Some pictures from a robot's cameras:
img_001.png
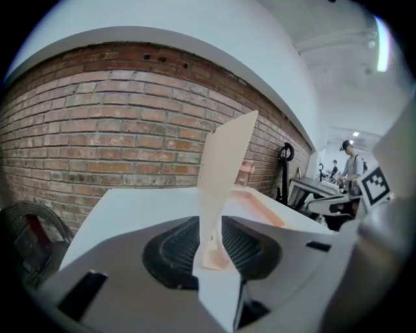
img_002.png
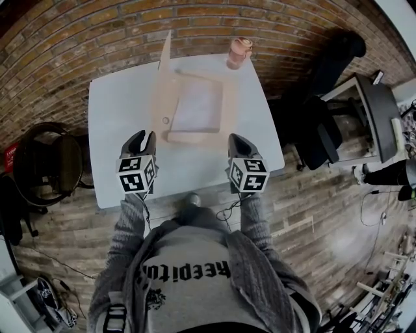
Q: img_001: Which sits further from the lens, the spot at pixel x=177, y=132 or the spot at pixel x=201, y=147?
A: My answer is the spot at pixel x=201, y=147.
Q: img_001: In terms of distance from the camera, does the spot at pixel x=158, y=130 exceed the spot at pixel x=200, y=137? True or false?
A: false
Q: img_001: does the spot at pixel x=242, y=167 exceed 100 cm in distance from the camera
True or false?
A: false
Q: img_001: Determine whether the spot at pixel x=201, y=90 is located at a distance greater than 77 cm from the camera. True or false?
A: false
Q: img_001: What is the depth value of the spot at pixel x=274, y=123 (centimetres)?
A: 73.8 cm from the camera.
